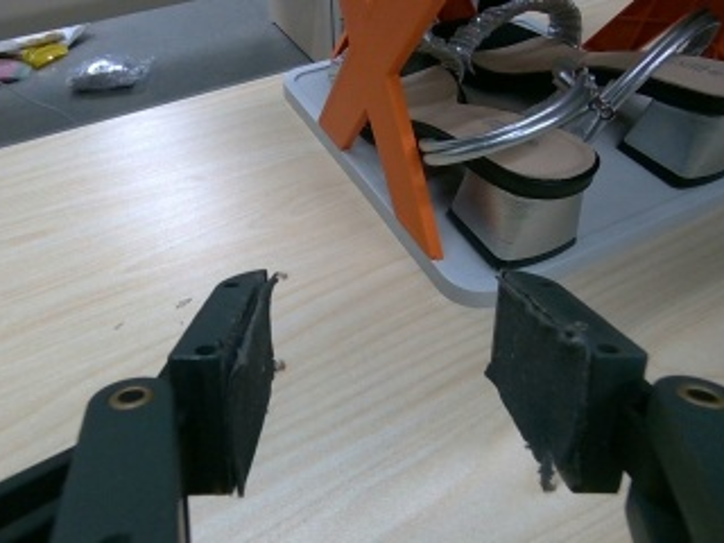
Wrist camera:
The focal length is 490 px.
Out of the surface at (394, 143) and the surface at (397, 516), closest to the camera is the surface at (397, 516).
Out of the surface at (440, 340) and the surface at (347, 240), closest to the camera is the surface at (440, 340).
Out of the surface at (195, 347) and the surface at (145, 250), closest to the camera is the surface at (195, 347).
